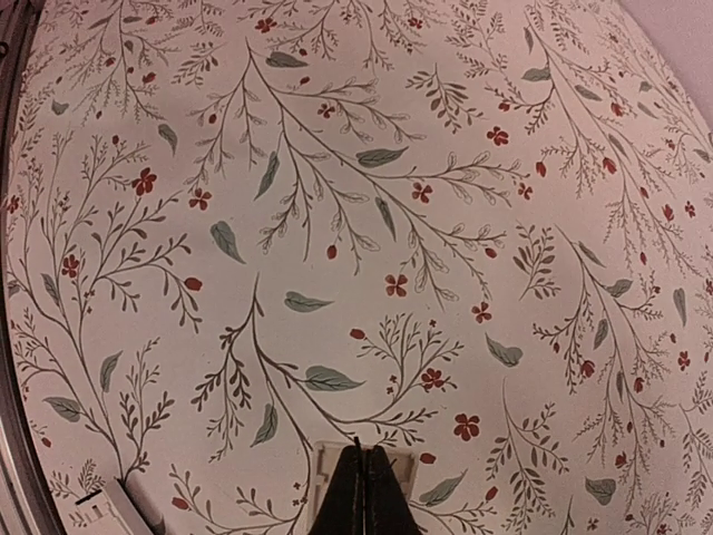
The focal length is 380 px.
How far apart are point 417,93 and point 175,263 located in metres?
0.202

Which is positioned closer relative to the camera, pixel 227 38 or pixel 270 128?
pixel 270 128

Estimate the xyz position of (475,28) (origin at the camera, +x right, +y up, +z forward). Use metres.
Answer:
(0.104, 0.211, 0.284)

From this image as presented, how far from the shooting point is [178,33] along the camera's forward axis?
0.260 meters

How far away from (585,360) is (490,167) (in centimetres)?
14.6

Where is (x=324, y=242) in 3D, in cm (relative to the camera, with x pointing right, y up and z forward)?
(-2.0, 1.3, 22.2)

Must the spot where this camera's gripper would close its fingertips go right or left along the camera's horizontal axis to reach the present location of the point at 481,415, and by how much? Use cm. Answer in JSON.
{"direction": "right", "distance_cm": 7.1}

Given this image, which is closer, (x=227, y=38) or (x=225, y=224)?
(x=225, y=224)

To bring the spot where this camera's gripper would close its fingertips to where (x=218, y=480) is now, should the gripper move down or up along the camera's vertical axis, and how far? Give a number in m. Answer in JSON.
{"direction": "down", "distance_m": 0.070}

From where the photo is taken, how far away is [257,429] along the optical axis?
192 mm

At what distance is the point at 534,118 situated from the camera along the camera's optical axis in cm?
26.1

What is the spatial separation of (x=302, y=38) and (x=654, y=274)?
1.102 ft

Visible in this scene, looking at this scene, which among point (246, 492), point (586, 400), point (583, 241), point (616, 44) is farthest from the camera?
point (616, 44)

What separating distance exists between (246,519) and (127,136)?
10.46 inches

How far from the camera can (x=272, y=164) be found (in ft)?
0.763

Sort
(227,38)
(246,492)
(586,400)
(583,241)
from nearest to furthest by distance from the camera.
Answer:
1. (246,492)
2. (586,400)
3. (583,241)
4. (227,38)

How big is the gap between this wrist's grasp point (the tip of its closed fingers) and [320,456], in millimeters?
113

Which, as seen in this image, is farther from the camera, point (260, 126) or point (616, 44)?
point (616, 44)

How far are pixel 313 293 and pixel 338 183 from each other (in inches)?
2.77

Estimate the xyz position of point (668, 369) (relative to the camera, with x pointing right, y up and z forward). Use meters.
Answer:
(0.240, -0.081, 0.218)

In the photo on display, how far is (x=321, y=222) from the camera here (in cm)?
22.5

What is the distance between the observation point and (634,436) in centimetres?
20.4

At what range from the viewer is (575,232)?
0.782ft

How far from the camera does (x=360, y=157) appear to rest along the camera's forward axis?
23.8 cm

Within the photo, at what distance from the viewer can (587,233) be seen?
239 millimetres

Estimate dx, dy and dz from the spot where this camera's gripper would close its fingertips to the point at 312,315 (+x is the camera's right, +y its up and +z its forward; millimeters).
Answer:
(-27, 24, 117)

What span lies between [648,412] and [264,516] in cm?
27.1
